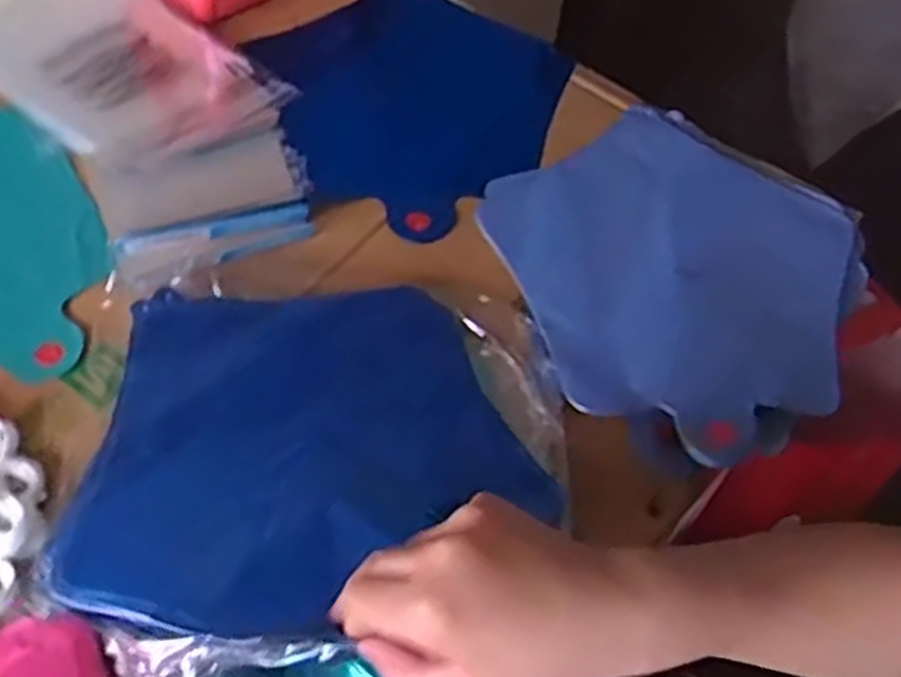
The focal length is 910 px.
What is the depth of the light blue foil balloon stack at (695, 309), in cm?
58.4
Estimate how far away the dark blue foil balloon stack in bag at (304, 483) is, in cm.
46.9
